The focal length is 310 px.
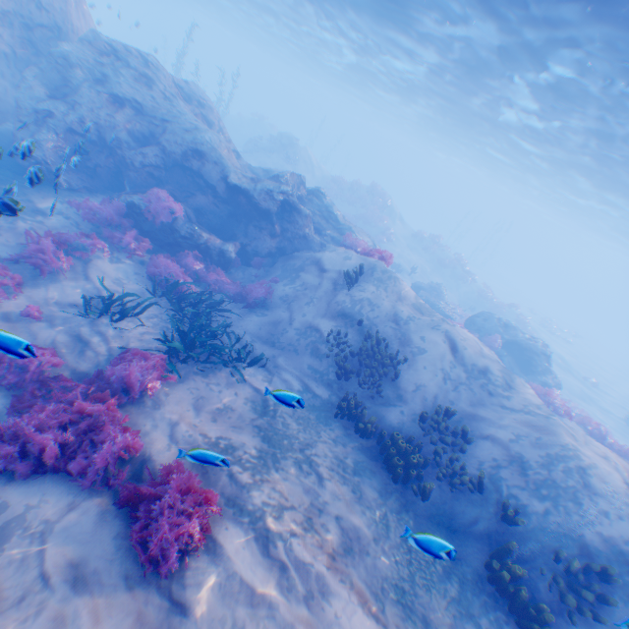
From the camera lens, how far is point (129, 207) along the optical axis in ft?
35.6

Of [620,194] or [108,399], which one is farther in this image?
[620,194]

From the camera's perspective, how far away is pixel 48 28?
1318cm

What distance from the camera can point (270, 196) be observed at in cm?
1276

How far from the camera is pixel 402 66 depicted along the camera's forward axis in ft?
76.6

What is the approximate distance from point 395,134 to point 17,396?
7590 centimetres

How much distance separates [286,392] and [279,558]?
9.80 ft

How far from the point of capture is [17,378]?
20.1 feet

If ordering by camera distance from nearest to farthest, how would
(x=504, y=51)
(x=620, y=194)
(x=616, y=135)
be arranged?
1. (x=504, y=51)
2. (x=616, y=135)
3. (x=620, y=194)

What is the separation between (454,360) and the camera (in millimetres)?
10055

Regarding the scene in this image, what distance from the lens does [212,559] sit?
14.5 ft

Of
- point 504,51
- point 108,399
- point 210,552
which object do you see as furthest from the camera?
point 504,51

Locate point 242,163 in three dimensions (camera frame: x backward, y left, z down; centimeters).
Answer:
(-1775, 408, -851)

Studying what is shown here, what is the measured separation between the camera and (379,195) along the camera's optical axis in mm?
32781

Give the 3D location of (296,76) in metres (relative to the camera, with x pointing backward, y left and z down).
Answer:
(-64.12, 3.71, -48.59)

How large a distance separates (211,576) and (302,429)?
389 centimetres

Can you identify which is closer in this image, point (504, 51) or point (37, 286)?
point (37, 286)

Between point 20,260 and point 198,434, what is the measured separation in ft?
22.6

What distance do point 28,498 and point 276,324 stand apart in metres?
7.68

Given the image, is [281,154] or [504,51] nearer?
[504,51]

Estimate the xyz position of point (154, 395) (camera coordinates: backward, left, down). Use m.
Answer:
(-6.92, 3.51, 1.78)

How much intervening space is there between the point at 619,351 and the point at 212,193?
67077 millimetres

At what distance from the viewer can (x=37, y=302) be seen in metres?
7.83
